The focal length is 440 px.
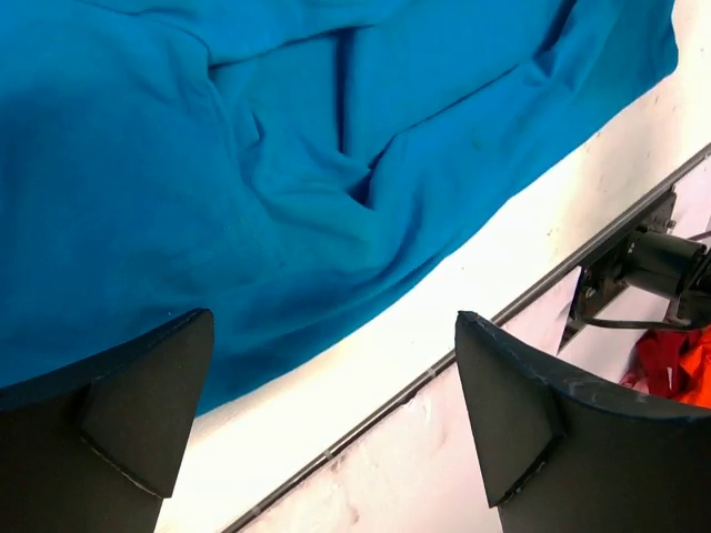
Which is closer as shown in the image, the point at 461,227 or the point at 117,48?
the point at 117,48

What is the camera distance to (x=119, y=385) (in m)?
0.091

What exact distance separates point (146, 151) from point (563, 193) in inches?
12.41

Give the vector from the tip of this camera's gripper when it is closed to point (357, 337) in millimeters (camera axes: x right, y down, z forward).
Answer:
(11, 22, 105)

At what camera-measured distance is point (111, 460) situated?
0.290ft

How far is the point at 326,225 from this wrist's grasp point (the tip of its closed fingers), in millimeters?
62

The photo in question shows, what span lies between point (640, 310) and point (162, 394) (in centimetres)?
67.3

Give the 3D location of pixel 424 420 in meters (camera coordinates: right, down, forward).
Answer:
(0.060, 0.116, 0.337)

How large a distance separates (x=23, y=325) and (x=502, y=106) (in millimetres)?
250

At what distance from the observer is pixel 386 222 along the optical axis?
217 mm

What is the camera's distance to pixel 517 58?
24.7 centimetres

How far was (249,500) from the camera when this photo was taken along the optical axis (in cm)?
24.9

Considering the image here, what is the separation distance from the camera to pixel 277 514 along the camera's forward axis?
26.4 centimetres

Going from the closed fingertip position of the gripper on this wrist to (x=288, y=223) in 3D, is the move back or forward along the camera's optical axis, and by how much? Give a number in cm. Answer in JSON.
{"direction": "forward", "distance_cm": 3.9}

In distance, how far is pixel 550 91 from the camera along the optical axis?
26.2 centimetres

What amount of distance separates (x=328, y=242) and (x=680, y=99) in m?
0.433

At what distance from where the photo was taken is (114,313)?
0.157 m

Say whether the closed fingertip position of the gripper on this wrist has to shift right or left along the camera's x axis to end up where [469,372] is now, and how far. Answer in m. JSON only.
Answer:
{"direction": "right", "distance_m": 0.042}

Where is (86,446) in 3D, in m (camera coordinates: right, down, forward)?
(-0.048, 0.033, 0.080)

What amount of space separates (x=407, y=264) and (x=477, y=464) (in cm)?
31.1

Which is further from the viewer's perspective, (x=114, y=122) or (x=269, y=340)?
(x=269, y=340)

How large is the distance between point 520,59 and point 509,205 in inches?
3.72

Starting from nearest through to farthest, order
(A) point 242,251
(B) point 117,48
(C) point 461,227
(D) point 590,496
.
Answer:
(D) point 590,496 < (B) point 117,48 < (A) point 242,251 < (C) point 461,227

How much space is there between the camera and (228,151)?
0.527 ft

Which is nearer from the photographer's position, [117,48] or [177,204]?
[117,48]

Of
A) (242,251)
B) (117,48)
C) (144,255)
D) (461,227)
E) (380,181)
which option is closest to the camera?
(117,48)

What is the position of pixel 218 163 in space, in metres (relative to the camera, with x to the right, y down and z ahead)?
(-0.047, -0.039, 0.160)
